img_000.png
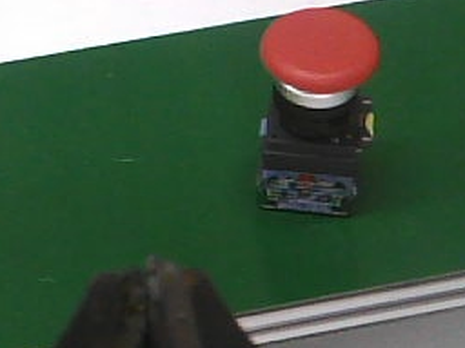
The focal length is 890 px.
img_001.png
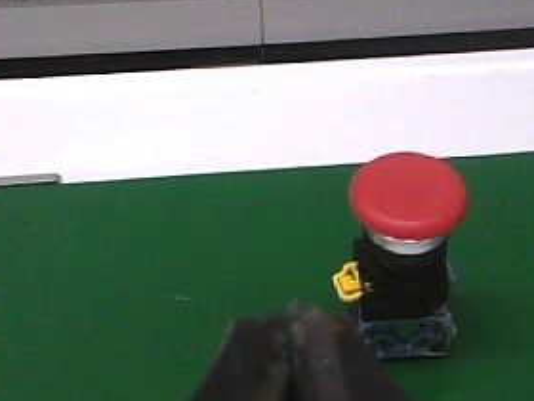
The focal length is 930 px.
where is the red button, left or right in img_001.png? right
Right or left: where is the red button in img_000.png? right
